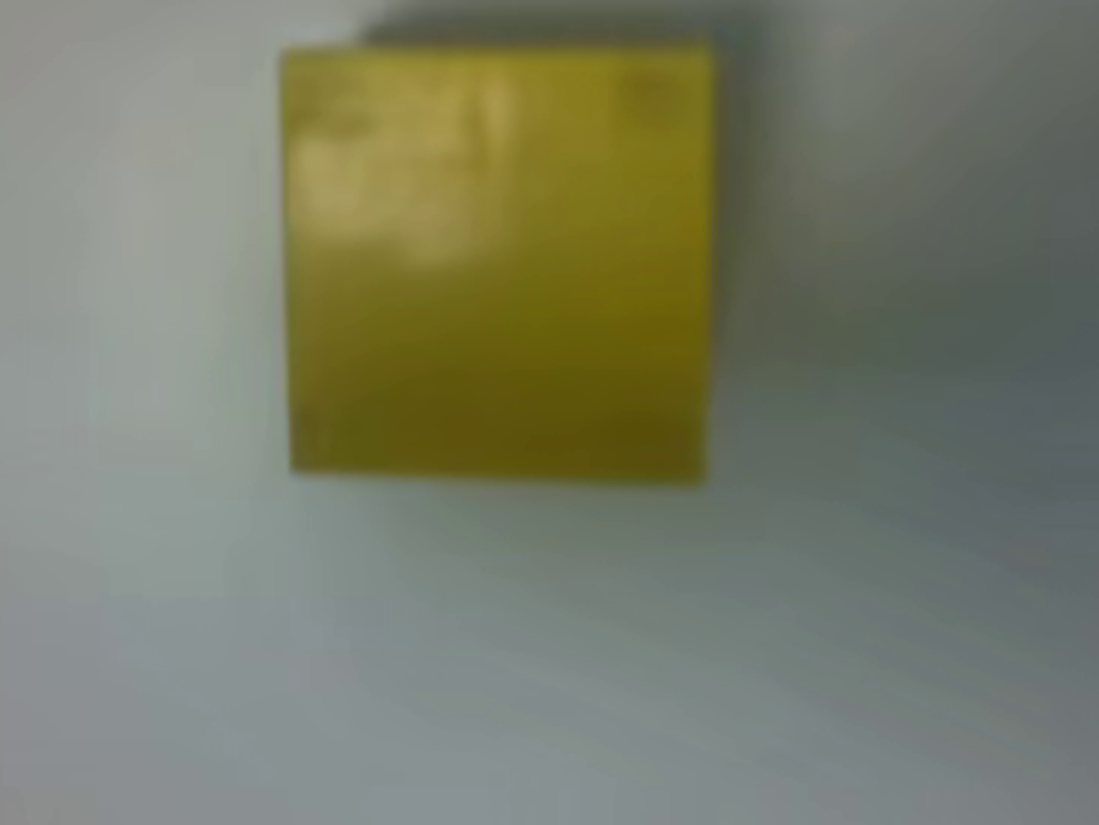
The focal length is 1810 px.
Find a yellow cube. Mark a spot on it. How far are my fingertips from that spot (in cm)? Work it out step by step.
Where the fingertips would meet: pixel (523, 811), depth ≈ 12.0 cm
Yellow cube: pixel (501, 266), depth ≈ 16.6 cm
Ahead = object depth - fingertip depth = 16.6 - 12.0 = 4.6 cm
Right of the fingertips ≈ -0.1 cm
Down from the fingertips ≈ -3.8 cm
Distance = sqrt(ahead^2 + right^2 + down^2) = sqrt(4.6^2 + (-0.1)^2 + (-3.8)^2) = 6.0 cm
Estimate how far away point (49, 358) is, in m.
0.211
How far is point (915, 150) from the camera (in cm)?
20.0
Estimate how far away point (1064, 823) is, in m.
0.210
